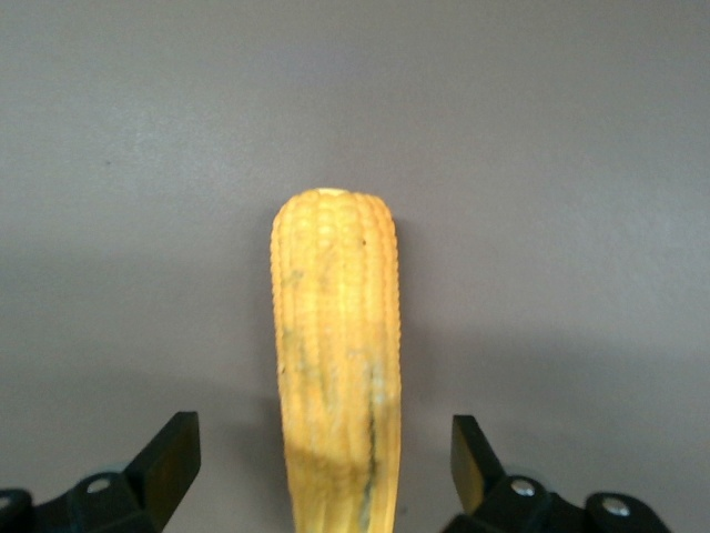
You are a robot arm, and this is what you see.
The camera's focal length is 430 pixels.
how should the end effector move to reach the corn at pixel x=334, y=241, relative to itself
=> You'd move 0.1 in to the right, 2.8 in up and 0.3 in back.
